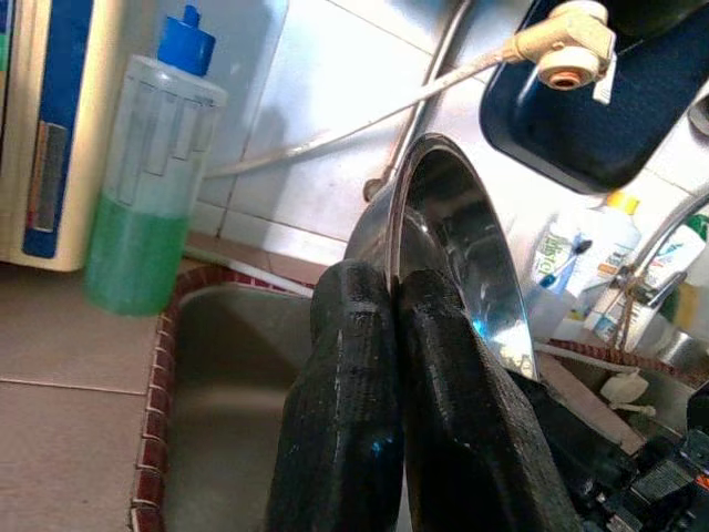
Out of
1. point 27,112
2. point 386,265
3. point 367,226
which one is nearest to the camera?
point 386,265

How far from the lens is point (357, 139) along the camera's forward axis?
0.501 meters

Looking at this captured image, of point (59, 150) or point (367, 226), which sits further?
point (59, 150)

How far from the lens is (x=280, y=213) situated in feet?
1.678

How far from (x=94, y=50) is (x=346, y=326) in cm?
25.9

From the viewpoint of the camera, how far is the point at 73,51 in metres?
0.241

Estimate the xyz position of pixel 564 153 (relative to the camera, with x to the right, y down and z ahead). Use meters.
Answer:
(0.258, -0.142, 0.553)

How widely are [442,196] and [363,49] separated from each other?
0.324m

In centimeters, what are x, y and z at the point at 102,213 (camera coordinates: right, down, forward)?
(-16.3, -3.4, 28.3)

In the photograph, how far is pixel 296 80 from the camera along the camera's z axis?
45.4 cm

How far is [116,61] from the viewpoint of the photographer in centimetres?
25.2

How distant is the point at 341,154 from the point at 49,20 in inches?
12.11

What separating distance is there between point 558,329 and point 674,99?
333mm

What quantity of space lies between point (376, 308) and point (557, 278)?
1.808 feet

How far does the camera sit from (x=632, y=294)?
0.719 metres

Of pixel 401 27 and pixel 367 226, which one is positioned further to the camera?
pixel 401 27

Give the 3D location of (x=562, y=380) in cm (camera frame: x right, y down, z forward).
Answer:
(24.6, 13.7, 53.4)

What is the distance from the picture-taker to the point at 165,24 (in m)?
0.262

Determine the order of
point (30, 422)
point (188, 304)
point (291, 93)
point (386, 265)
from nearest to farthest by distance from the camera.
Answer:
point (386, 265) < point (30, 422) < point (188, 304) < point (291, 93)

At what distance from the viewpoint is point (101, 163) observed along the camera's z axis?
0.271 metres

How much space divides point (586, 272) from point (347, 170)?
368 millimetres

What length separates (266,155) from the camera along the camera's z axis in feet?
1.551

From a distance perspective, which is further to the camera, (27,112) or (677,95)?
(677,95)
